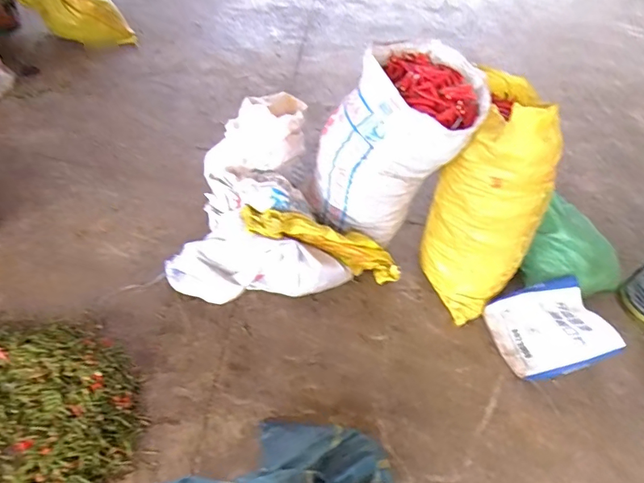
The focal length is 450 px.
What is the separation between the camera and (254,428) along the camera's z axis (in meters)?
1.31

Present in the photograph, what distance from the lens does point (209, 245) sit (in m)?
1.51

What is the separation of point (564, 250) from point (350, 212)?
0.87m

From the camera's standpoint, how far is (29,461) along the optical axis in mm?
1110

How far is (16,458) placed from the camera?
1.12 m

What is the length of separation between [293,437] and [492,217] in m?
0.90

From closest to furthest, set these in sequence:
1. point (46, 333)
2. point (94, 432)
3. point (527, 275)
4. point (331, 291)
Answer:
point (94, 432) → point (46, 333) → point (331, 291) → point (527, 275)

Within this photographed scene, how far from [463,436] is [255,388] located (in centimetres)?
65.2

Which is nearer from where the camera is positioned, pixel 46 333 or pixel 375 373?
pixel 46 333

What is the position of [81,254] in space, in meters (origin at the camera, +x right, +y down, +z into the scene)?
(-0.807, 0.045, 1.526)

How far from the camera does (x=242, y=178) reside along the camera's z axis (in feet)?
5.18

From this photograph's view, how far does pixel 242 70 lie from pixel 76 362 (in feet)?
5.68

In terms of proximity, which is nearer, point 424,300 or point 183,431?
point 183,431

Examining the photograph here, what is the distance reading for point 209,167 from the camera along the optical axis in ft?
5.47

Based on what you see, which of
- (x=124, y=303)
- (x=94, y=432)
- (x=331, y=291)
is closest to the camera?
(x=94, y=432)

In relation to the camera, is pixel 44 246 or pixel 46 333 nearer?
pixel 46 333

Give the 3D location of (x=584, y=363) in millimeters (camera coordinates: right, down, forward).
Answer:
(891, 414, 1546)

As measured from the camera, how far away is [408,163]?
1386 millimetres

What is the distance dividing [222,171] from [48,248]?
0.63m

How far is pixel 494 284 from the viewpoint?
1.67 m

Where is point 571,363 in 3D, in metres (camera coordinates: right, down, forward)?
(0.839, 0.410, 1.531)

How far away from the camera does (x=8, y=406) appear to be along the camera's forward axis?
1.19 meters

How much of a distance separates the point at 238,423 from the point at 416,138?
96.7 cm
